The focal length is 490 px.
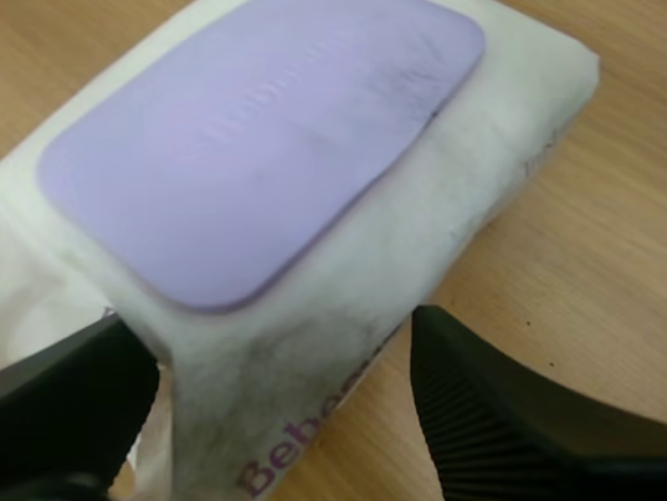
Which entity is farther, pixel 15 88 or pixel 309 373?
pixel 15 88

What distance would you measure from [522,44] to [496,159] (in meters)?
0.044

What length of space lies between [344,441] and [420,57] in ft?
0.396

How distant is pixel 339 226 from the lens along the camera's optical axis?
0.105 meters

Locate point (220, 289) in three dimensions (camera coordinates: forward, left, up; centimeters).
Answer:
(9.6, 2.2, -0.8)

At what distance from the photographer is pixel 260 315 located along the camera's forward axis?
0.097 meters

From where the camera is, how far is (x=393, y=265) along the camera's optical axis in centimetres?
10.8

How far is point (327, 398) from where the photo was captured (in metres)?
0.105

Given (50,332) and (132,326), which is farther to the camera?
(50,332)

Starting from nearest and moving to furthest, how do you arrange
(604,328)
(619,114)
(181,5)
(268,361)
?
(268,361)
(604,328)
(619,114)
(181,5)

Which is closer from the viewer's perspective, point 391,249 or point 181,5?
point 391,249

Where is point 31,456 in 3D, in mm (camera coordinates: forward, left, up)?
(71, 44, -30)

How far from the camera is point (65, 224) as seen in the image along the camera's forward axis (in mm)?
107

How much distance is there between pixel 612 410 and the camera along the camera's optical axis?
0.065m

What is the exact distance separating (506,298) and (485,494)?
0.116 m

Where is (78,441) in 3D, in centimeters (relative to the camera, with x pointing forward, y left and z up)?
(8.2, 4.3, -3.3)

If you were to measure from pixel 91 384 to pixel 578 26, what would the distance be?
26.0 centimetres

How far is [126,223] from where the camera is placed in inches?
4.04

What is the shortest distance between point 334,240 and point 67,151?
6.7cm

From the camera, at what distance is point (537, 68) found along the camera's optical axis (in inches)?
5.43

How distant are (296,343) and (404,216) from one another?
0.124 ft

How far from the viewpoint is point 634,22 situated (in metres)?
0.236

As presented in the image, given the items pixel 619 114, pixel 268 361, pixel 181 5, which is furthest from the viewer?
pixel 181 5
